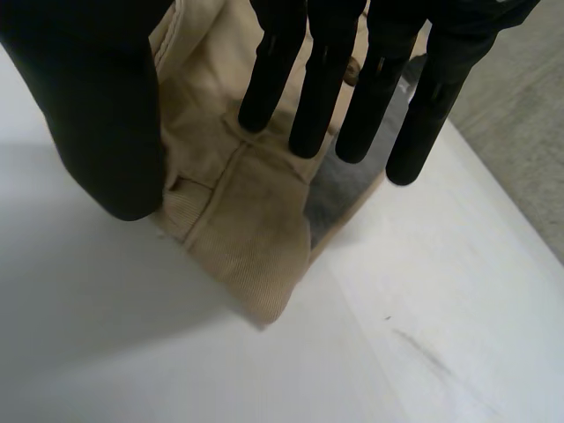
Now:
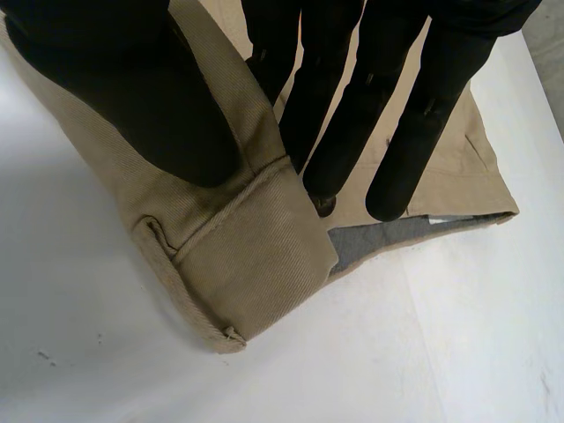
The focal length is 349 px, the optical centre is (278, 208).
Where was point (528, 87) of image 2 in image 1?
[467, 159]
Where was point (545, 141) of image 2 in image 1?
[502, 209]
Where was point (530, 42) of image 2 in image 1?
[453, 119]
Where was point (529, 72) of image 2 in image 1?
[462, 146]
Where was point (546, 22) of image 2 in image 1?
[461, 101]
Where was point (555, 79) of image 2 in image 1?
[487, 149]
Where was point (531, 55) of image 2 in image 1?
[458, 130]
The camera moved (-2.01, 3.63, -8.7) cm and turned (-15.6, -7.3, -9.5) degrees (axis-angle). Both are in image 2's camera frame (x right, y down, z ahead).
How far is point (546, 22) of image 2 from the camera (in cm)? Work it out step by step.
Match in image 1: (461, 101)
Lens distortion: small
Corrected for the turn = (461, 101) rotated by (15.6, 7.3, 9.5) degrees = (579, 14)
Shift in x = 579 - 546 = 33 px
Pixels from centre = 579 - 278 = 301 px
Depth = (focal length * move right - pixels from centre * move ahead) / shift = (349 * (-2.01) - 301 * (-8.7)) / 33 = (-701.49 - (-2618.7)) / 33 = 1917.21 / 33 = 58.1 cm
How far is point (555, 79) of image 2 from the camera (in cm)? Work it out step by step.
Match in image 1: (487, 149)
Lens distortion: small
Corrected for the turn = (487, 149) rotated by (15.6, 7.3, 9.5) degrees = (590, 81)
Shift in x = 590 - 555 = 35 px
Pixels from centre = 590 - 278 = 312 px
Depth = (focal length * move right - pixels from centre * move ahead) / shift = (349 * (-2.01) - 312 * (-8.7)) / 35 = (-701.49 - (-2714.4)) / 35 = 2012.91 / 35 = 57.5 cm
